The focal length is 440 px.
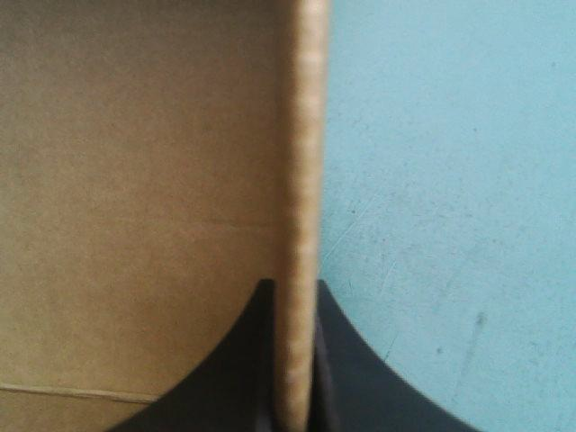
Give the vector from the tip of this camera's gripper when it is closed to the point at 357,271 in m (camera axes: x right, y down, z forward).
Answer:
(0.052, 0.026, 0.215)

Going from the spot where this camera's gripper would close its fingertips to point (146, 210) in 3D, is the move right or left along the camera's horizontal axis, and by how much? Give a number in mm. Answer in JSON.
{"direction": "left", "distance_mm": 54}

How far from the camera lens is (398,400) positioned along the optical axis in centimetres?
6.8

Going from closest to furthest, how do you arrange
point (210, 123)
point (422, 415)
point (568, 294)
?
point (422, 415)
point (210, 123)
point (568, 294)

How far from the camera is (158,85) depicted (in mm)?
156

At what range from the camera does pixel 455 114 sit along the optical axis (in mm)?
363

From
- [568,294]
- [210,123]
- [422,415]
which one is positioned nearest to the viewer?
[422,415]

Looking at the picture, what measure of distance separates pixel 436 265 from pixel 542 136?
0.444ft

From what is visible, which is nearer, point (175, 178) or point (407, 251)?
point (175, 178)

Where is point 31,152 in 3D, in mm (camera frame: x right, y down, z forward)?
(-95, -16, 166)

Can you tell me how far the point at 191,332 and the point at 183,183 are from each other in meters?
0.06

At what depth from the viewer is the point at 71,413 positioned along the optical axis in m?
0.19

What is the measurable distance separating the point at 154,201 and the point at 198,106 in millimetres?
39

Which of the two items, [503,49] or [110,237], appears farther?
[503,49]

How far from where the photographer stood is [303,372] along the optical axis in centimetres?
8.8

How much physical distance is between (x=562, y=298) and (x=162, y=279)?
298 mm

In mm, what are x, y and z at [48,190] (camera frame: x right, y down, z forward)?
(-90, -2, 169)

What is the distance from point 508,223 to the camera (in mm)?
342

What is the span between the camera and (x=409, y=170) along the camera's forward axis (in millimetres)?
354

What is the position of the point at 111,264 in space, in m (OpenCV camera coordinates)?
(-0.068, 0.027, 0.174)

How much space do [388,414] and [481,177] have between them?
1.056 ft

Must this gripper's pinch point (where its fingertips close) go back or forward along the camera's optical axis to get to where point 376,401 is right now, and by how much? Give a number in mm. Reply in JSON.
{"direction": "back", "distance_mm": 55}

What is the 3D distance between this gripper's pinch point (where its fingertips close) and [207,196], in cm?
6.0

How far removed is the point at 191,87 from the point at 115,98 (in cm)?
2.7

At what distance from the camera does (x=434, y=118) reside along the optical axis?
36.3cm

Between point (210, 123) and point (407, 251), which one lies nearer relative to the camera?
point (210, 123)

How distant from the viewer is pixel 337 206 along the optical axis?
1.144 feet
